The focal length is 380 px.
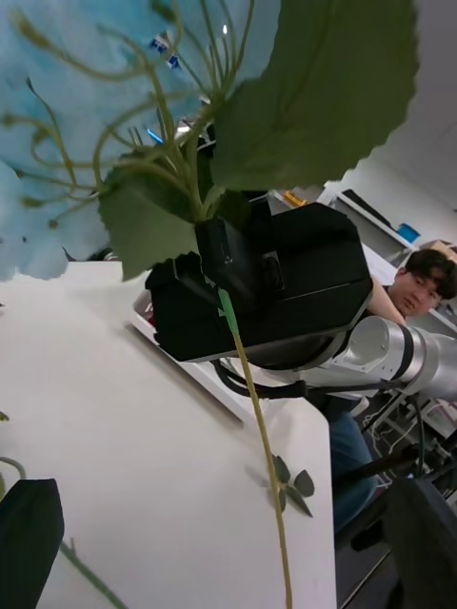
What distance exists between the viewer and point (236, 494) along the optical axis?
0.532 metres

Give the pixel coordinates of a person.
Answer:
[419,284]

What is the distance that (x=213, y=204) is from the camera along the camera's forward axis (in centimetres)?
14.3

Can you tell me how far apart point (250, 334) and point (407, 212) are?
581.4cm

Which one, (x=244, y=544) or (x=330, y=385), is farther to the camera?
(x=244, y=544)

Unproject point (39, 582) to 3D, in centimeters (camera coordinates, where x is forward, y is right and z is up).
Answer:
(9.1, -4.6, -6.9)

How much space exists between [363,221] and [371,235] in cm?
24.1

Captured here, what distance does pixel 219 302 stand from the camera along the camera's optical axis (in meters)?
0.184

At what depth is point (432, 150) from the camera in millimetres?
4304

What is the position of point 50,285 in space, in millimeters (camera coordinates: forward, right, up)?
(696, -328, 35)

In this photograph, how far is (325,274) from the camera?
180 mm

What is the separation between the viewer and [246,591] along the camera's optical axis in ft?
1.338

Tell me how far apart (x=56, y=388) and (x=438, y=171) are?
531.7 centimetres

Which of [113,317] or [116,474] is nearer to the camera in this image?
[116,474]

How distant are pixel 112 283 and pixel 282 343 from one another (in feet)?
2.491

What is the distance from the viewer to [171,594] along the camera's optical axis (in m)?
0.353

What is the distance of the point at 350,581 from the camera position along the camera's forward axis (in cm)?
110.1

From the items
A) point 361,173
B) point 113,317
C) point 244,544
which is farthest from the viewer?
point 361,173
